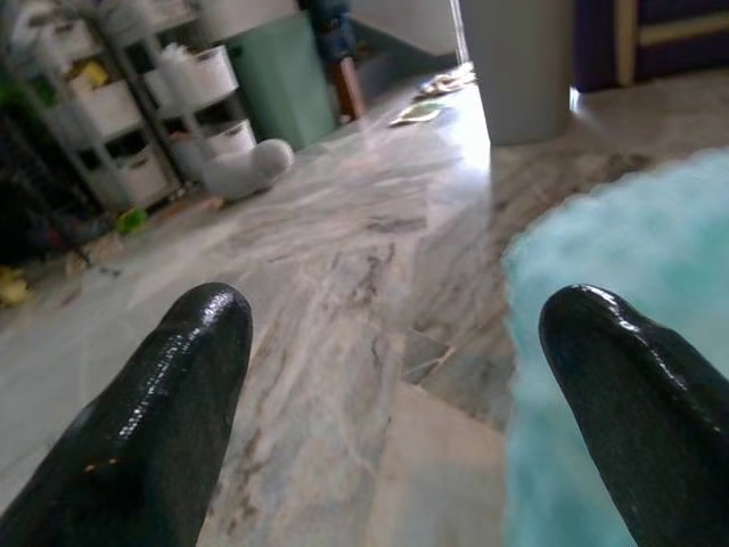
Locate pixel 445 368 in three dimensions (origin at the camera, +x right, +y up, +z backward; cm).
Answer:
(13.0, -15.9, -78.2)

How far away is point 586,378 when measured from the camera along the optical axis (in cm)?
8.7

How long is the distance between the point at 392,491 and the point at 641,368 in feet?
2.029

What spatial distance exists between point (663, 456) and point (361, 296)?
967 mm

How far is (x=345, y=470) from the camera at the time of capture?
67.4 cm

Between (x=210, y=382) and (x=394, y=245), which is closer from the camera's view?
(x=210, y=382)

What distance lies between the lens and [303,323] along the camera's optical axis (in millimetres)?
1012

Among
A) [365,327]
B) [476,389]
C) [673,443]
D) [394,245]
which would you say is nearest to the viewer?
[673,443]

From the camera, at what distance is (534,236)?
22.0 centimetres

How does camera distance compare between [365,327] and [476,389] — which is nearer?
[476,389]

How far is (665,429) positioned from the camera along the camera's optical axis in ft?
0.216

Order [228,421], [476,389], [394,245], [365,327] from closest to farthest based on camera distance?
[228,421], [476,389], [365,327], [394,245]

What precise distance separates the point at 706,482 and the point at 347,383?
0.782 meters

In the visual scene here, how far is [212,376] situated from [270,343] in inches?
36.60

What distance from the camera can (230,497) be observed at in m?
0.694

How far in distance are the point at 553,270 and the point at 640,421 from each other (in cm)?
11.9

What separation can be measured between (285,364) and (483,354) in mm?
384

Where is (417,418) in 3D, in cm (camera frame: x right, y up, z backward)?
(7.5, -22.2, -71.4)

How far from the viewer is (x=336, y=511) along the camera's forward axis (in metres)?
0.625

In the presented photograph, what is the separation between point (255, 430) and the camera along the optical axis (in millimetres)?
791

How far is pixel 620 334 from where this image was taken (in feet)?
0.258

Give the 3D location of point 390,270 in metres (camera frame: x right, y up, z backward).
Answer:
(0.049, 0.009, -1.084)
